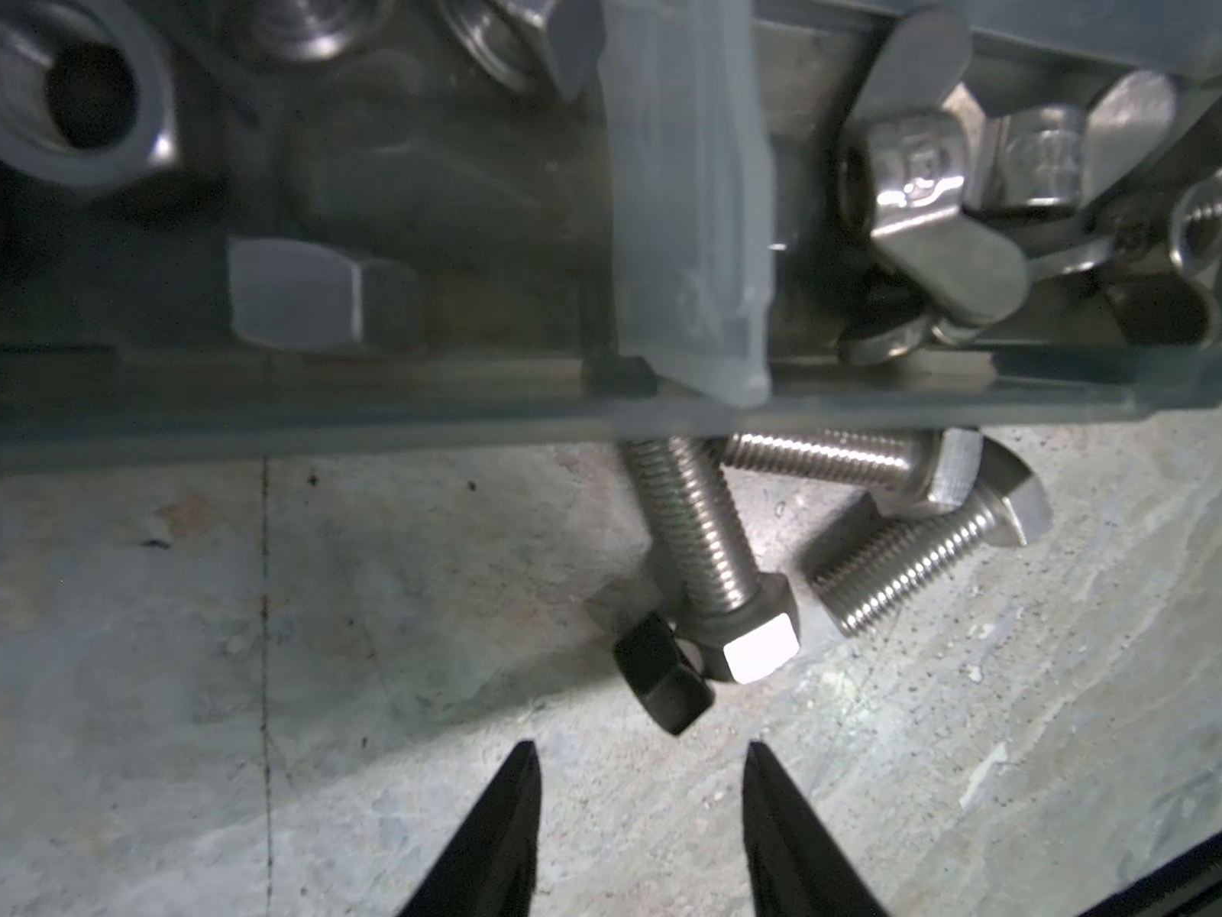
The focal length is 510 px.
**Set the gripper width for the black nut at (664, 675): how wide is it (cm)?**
1.2 centimetres

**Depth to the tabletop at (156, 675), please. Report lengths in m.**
0.092 metres

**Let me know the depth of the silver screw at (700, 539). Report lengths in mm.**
97 millimetres

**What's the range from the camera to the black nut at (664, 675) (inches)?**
3.9 inches

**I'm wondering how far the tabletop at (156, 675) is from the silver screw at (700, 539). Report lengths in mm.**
101 millimetres

